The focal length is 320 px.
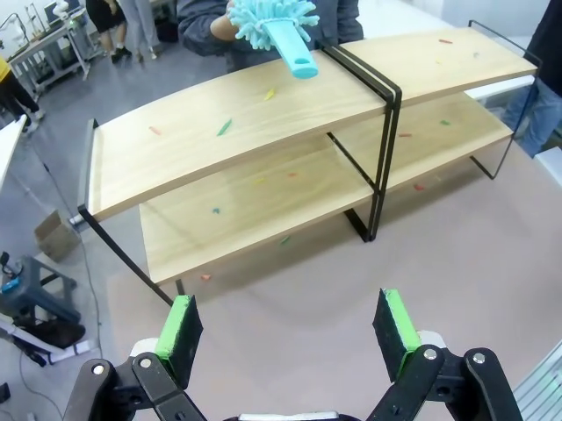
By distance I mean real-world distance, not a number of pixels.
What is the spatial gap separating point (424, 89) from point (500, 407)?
42.2cm

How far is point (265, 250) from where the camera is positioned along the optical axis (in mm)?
666

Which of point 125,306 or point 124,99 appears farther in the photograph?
point 124,99

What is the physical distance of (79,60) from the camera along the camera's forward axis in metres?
3.33

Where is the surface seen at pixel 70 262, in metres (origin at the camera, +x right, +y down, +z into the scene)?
(-1.343, 0.299, 1.701)

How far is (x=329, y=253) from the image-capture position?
64.6cm

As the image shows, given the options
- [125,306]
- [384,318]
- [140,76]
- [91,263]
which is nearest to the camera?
[384,318]

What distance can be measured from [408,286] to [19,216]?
2.86 metres

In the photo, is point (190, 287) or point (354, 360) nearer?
point (354, 360)

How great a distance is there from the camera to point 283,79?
1.435 feet

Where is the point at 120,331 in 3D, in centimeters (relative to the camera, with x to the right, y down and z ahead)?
(-34.0, 24.5, 58.1)

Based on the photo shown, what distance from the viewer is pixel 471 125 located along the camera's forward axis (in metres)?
0.60

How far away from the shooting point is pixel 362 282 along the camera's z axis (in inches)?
23.56

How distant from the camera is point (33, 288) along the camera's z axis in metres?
1.22

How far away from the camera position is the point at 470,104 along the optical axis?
64.0 centimetres

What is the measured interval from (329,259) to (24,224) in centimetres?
255.1

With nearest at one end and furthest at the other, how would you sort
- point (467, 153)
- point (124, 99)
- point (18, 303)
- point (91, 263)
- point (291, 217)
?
point (291, 217), point (467, 153), point (18, 303), point (91, 263), point (124, 99)

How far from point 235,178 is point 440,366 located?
523 mm

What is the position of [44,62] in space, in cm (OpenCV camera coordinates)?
(-349.3, -225.1, 334.3)

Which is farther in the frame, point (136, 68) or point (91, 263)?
point (136, 68)

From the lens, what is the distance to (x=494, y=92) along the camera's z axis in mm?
882

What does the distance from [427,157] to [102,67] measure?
442.3cm

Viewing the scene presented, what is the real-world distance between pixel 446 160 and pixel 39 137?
377.9 cm
